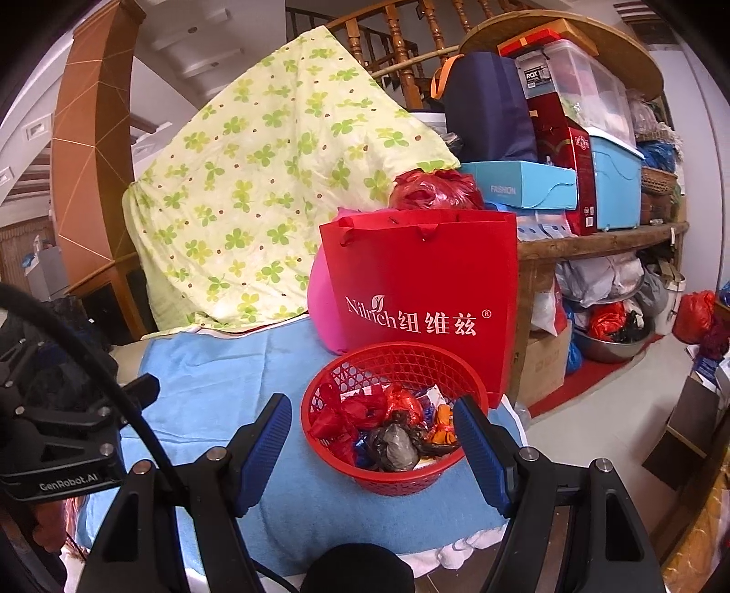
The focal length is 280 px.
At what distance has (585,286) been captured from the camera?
2.764ft

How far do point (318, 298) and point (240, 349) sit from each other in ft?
1.134

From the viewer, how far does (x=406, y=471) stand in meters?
0.252

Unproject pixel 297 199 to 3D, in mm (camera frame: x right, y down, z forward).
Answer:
(-304, -513, 1068)

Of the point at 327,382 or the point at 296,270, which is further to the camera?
the point at 296,270

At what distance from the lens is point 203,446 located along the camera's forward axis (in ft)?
1.512

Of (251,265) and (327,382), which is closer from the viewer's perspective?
(327,382)

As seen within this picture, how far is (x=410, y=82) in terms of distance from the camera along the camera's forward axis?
1.042m

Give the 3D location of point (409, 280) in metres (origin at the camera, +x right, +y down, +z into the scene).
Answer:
(0.056, -0.059, 0.397)

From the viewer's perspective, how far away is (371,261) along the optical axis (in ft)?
1.352

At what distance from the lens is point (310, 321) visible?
0.942m

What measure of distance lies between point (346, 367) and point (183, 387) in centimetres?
57.7

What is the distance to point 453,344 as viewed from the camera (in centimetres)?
42.0

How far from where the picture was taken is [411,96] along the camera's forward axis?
42.54 inches

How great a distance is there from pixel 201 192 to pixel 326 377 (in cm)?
110.9

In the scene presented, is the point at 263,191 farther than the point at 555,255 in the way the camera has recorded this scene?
Yes

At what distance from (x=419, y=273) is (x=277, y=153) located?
1.015 meters

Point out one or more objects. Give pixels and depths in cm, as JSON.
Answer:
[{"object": "red paper bag", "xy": [429, 297], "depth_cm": 39.8}, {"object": "red plastic basket", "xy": [413, 363], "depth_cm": 44.3}, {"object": "blue cloth", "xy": [215, 379], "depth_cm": 69.2}, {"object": "dark grey wad", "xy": [397, 445], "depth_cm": 25.7}]
